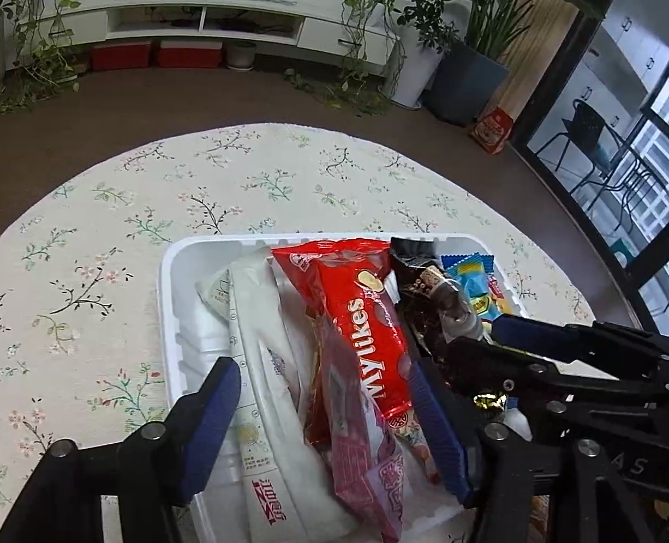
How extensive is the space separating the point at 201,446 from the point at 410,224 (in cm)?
31.6

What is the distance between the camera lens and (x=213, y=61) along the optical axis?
1525 mm

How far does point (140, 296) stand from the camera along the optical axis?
0.675 feet

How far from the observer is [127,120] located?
43.74 inches

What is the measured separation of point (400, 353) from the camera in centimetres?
17.1

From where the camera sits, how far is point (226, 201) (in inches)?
11.38

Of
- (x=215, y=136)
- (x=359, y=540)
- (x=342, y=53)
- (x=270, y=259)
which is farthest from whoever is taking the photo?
(x=342, y=53)

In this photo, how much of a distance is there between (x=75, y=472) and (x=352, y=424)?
0.349ft

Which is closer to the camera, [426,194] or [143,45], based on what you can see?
[426,194]

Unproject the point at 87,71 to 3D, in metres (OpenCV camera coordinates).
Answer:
(-1.348, -1.127, 1.240)

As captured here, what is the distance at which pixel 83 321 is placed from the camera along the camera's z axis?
0.583ft

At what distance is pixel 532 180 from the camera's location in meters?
2.097

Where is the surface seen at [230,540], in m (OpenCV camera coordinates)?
(-0.048, 0.128, 0.117)

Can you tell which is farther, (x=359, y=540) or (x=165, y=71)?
(x=165, y=71)

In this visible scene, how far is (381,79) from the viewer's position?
1901 mm

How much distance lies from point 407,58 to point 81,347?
6.807ft

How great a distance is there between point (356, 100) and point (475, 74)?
816 mm

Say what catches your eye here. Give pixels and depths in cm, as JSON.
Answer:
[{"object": "white pack", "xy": [274, 420], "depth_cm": 14.6}, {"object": "white tray", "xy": [169, 311], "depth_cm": 17.3}]
